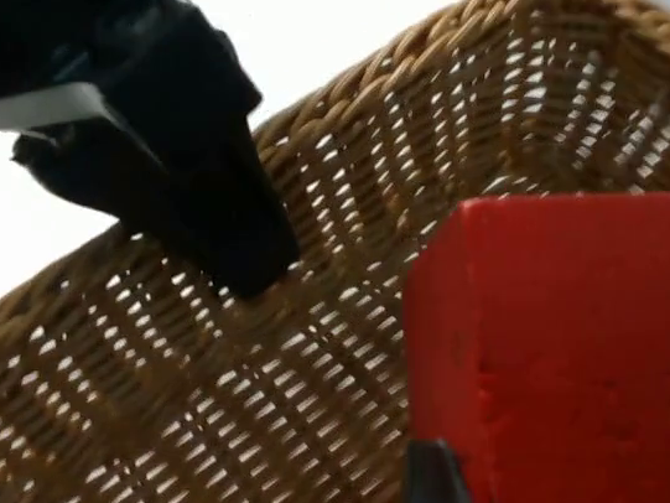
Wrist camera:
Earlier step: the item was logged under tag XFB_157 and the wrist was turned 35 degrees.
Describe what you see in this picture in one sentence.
A close-up view shows a red block with flat faces in front of a brown woven basket, with a dark gripper finger at the upper left and a white background beyond the rim.
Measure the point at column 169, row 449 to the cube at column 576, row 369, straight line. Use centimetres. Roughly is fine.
20
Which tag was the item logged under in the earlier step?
The item was logged under tag XFB_157.
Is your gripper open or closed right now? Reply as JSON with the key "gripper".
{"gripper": "open"}
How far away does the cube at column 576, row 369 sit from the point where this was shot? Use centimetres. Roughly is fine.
11
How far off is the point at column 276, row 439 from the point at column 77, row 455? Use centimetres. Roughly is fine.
7
